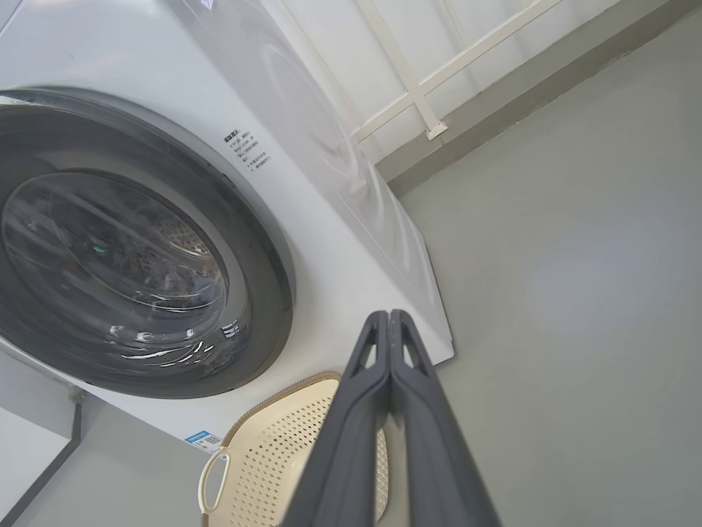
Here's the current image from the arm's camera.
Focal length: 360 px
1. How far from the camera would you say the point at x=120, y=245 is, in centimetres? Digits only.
50.1
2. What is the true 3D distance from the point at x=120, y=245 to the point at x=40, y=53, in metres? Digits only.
0.239
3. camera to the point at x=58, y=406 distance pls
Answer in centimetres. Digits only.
152.4
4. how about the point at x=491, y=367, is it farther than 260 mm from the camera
Yes.
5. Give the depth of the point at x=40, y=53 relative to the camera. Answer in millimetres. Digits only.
334
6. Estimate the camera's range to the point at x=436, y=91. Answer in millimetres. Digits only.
1124
